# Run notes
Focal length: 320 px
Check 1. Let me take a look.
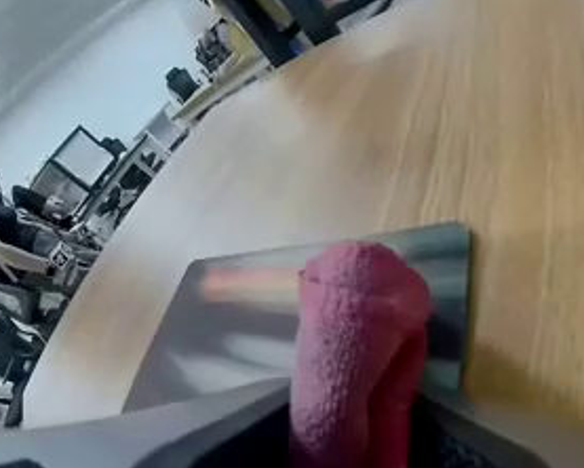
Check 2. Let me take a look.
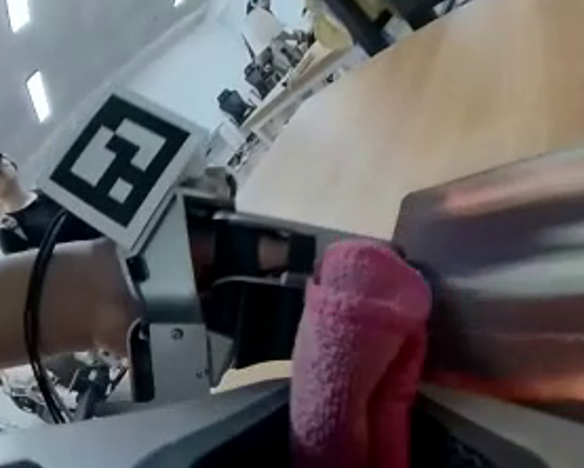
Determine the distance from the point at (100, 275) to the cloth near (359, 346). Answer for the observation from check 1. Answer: 587 mm
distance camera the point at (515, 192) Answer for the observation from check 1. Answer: 114 mm
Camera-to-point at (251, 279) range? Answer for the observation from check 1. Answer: 208 mm
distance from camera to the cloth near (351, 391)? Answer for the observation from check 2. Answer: 76 mm
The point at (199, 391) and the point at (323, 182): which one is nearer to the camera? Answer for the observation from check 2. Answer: the point at (199, 391)
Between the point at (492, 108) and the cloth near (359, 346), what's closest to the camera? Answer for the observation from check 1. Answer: the cloth near (359, 346)
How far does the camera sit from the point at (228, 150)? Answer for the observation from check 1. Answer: 443 mm
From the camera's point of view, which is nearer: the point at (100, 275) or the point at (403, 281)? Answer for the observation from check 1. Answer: the point at (403, 281)
